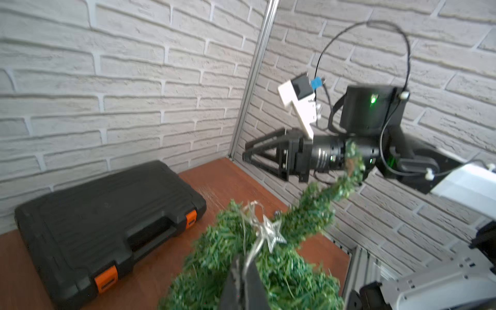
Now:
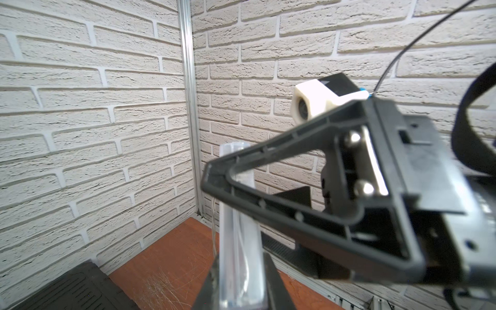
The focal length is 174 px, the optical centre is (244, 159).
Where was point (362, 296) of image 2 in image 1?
[349, 244]
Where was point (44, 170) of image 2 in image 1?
[157, 77]
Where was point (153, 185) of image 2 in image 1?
[210, 120]
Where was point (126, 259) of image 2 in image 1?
[177, 171]
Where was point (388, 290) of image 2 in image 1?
[370, 242]
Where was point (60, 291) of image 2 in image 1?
[145, 172]
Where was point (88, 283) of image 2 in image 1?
[164, 174]
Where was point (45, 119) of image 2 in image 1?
[169, 35]
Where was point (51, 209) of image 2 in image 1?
[151, 110]
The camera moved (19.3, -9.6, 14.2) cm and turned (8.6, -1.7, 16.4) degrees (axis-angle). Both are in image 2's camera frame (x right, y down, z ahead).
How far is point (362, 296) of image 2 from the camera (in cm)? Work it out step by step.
Match in image 1: (349, 244)
Lens distortion: small, but non-square pixels can throw off triangulation
Estimated depth ≈ 53.0 cm
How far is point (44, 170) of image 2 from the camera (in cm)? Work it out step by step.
Match in image 1: (157, 77)
Lens distortion: small
With the camera's turn undone = (157, 77) rotated by (-8.6, 1.7, -16.4) degrees = (152, 133)
Disparity in x = 152 - 44 = 108 px
Pixels from centre = 152 - 244 = -92 px
Depth = (focal length * move right - pixels from centre * move ahead) / disparity = (174 * 19.3 - (-92) * 14.2) / 108 = (3358.2 - (-1306.4)) / 108 = 4664.6 / 108 = 43.2 cm
